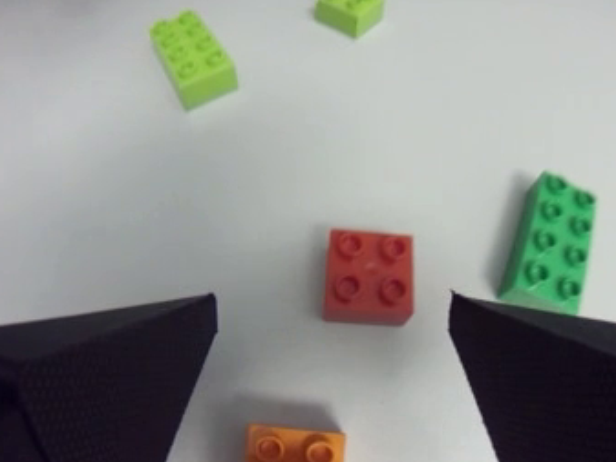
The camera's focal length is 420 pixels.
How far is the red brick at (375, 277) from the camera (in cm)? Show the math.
Physical span ≈ 3.1 cm
Opposite edges: (326, 274), (414, 280)
Span in pixels = √((414 − 326)² + (280 − 274)²) = 88 px
Distance from the camera = focal length × physical span ÷ span in pixels = 420 × 3.1 ÷ 88 = 14.8 cm
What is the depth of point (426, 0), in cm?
27.8
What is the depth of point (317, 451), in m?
0.11
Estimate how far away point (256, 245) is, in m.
0.17
